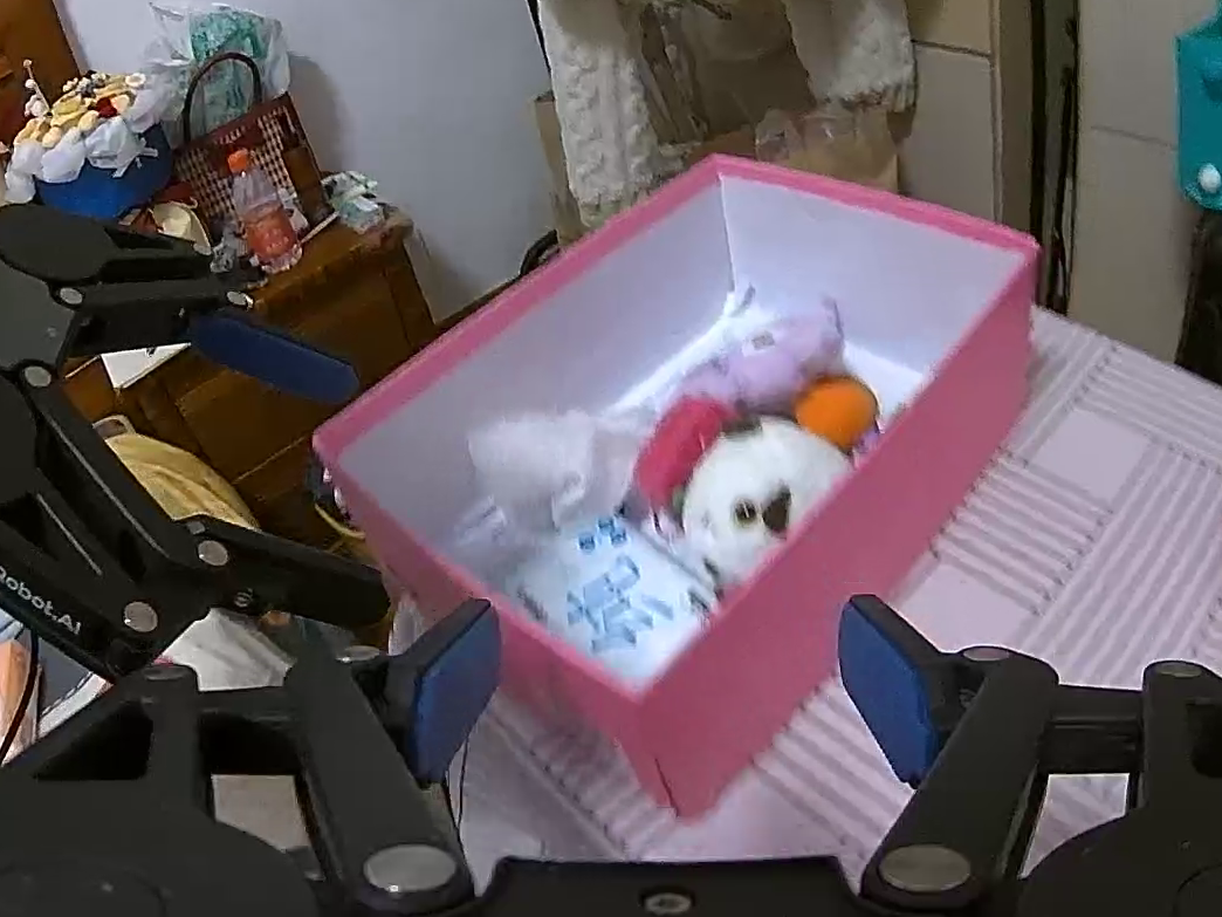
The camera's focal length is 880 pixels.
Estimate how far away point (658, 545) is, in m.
0.407
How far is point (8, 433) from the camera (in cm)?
15.1
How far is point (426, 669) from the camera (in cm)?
10.4
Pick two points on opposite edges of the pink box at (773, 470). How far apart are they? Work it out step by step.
Actual size ≈ 23.3 cm
Endpoints: (556, 262), (898, 590)
Apparent size = √((898 - 556)² + (590 - 262)²) = 474 px
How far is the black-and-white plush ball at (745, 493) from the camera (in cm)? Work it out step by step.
Actual size ≈ 7.7 cm
Endpoints: (683, 559), (805, 430)
Apparent size = √((805 - 683)² + (559 - 430)²) = 178 px
Depth = focal length · actual size / apparent size = 880 · 7.7 / 178 = 38.1 cm
